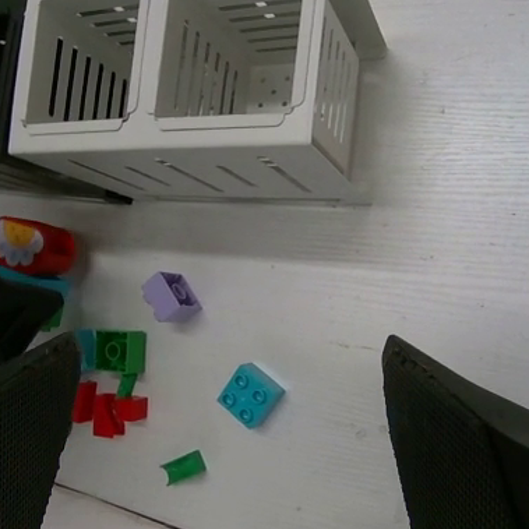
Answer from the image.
If I add a logo on one half, which half keeps it off the green brick at (120, 349), left or right?
Answer: Right
If paper is unrolled rightward across the image from beyond both, which of the light blue lego at (250, 395) or the lilac brick at (170, 296) vanishes under it first?
Answer: The lilac brick
In standard image coordinates, where y grows downward, which of the lilac brick at (170, 296) or the light blue lego at (250, 395) has the larger y value?
Answer: The light blue lego
If this photo were flipped horizontally, which side of the light blue lego at (250, 395) would the green brick at (120, 349) appear on, left or right?
Answer: Right
Which side of the lilac brick at (170, 296) is its near side to the gripper, right or left, as the camera sees it?
Answer: Right
